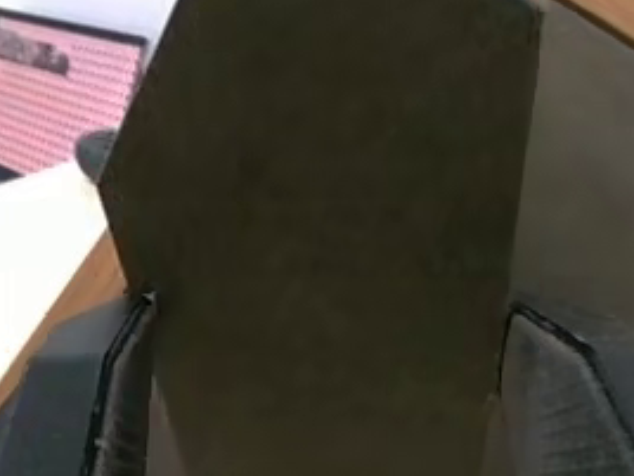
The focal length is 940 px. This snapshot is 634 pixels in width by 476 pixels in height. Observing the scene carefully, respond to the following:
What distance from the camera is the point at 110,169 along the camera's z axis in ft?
0.322

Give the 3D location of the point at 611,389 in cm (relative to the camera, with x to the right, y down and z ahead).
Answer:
(2.3, 1.2, 7.5)

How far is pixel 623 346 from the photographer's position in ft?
0.263

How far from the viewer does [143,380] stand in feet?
0.279

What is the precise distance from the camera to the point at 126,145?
9.6 centimetres

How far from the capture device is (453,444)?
0.335 ft

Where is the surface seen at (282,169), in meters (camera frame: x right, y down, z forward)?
(-0.003, -0.007, 0.093)

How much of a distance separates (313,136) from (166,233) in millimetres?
19

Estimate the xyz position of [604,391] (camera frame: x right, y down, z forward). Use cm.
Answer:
(2.3, 1.2, 7.6)

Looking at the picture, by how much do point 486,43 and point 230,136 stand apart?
0.085 feet

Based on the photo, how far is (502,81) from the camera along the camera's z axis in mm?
87

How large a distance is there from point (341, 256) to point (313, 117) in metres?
0.015

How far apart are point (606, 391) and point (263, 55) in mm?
43

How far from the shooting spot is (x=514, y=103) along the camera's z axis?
0.088m

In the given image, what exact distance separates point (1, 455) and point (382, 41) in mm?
50

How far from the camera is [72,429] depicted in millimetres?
69

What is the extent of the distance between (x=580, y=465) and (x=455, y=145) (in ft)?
0.102

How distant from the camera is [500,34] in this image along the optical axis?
0.282 feet
